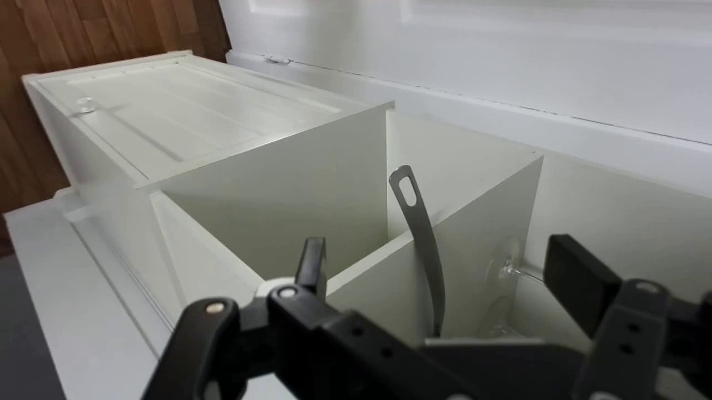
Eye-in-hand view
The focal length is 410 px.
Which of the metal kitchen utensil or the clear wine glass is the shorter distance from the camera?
the metal kitchen utensil
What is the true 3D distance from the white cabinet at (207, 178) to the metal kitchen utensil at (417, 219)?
26.3 centimeters
